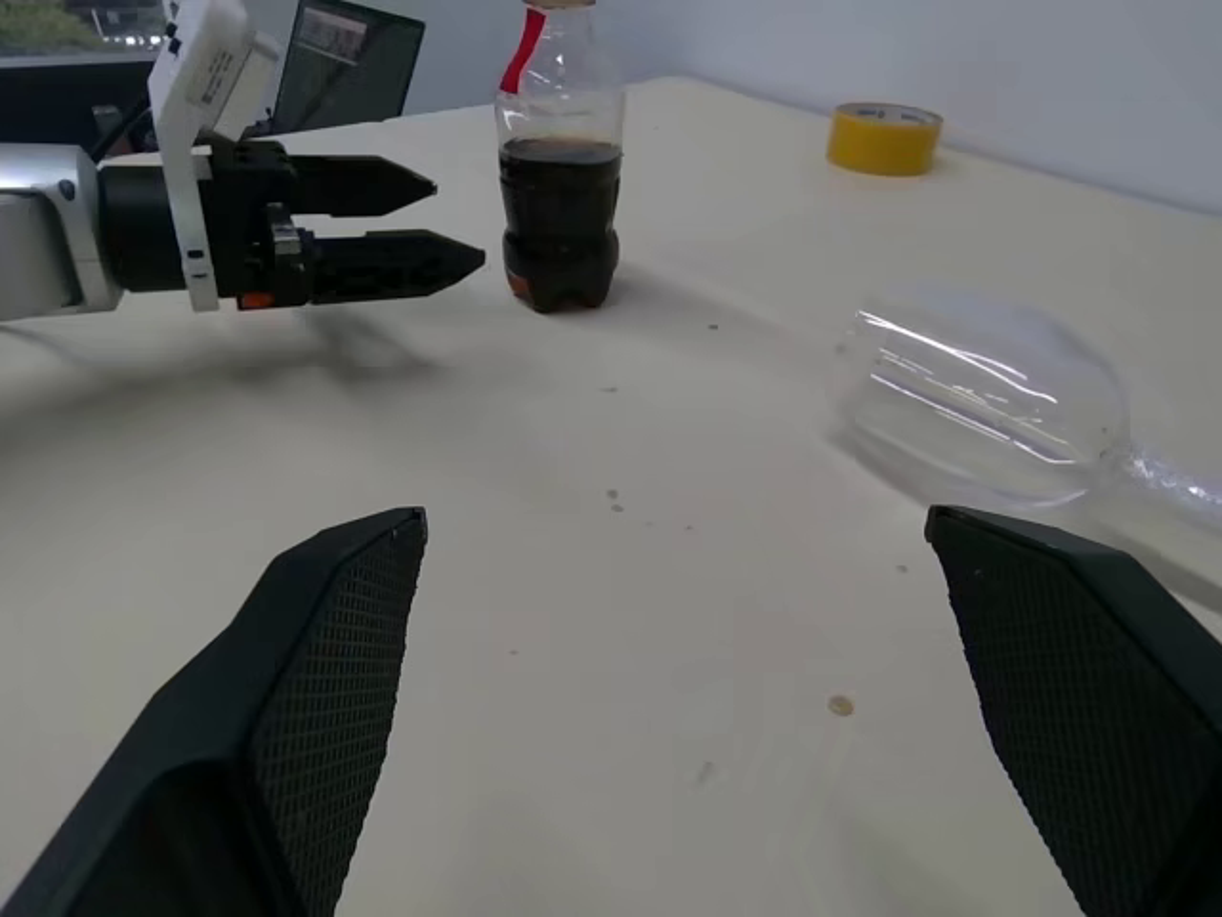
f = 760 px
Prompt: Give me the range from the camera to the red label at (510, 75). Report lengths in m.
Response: 0.33 meters

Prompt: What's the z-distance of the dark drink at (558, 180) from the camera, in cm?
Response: 34 centimeters

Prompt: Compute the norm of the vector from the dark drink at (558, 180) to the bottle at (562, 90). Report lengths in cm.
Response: 4 centimeters

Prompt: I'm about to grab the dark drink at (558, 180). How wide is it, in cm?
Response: 5 centimeters

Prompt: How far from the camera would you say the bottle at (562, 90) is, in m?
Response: 0.33 meters

